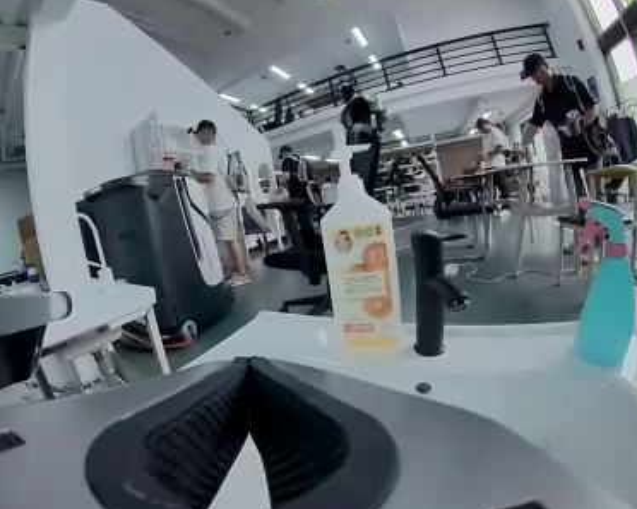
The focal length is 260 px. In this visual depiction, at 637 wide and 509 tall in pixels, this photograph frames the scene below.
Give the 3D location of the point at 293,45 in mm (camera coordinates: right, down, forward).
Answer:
(-374, -5582, 5741)

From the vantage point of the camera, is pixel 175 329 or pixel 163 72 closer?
pixel 175 329

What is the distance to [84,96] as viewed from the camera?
1.59 meters

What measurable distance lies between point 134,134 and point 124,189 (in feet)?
5.53

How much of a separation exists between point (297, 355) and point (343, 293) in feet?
0.45

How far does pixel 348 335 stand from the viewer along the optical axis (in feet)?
1.30

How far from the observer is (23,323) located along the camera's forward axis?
0.11 meters

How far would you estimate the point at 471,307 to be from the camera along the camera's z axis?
4.811 feet

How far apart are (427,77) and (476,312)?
18.793 ft

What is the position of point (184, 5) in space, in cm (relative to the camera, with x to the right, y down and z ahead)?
(-269.8, -573.1, 383.9)

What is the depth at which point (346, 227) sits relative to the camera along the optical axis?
35.5 cm

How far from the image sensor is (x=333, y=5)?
15.775 ft

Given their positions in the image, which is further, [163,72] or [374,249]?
[163,72]

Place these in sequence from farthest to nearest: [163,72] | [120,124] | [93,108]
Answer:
[163,72] → [120,124] → [93,108]

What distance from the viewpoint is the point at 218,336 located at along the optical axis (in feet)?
4.79

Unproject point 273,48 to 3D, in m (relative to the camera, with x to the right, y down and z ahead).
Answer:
(-0.956, -5.645, 5.830)

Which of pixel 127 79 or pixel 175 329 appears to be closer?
pixel 175 329

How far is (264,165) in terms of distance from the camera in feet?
15.08

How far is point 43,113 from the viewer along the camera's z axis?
0.85m

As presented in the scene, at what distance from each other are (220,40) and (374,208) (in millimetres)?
8299

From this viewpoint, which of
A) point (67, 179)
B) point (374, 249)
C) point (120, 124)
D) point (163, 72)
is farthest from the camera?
point (163, 72)

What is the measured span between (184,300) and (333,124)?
5748mm

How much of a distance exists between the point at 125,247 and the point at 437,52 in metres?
6.63
